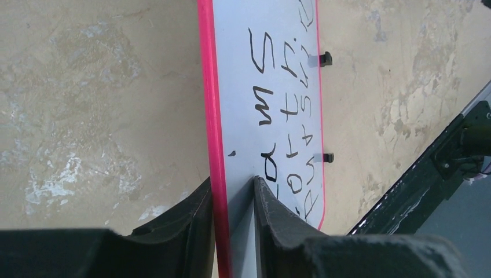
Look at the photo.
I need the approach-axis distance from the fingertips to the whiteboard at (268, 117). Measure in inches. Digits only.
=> 1.6
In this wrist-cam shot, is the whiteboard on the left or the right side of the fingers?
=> right
